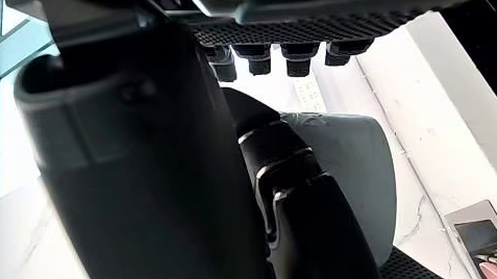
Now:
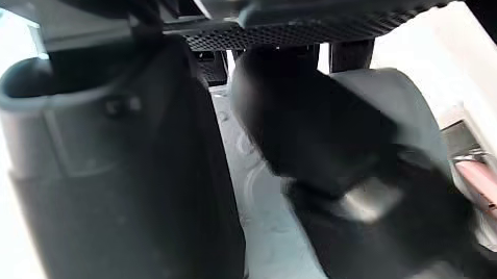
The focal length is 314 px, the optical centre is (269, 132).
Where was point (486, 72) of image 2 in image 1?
out of view
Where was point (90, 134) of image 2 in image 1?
moved
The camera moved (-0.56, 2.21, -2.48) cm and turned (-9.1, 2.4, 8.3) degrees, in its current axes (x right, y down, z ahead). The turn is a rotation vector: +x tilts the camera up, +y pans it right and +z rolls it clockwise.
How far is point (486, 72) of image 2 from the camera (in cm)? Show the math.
Same point in image 1: out of view, so can't triangulate
Depth ≈ 35.3 cm
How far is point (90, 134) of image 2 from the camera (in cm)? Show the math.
Same point in image 1: it moved, so can't triangulate
Depth ≈ 4.7 cm
